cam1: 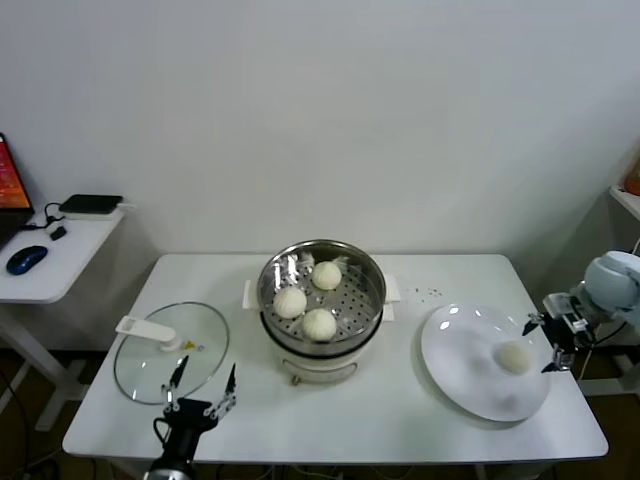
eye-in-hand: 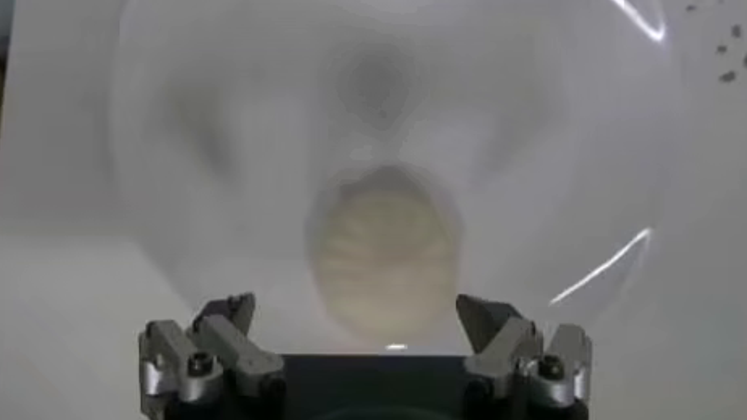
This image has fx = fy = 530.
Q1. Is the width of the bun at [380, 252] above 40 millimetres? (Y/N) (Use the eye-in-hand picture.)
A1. Y

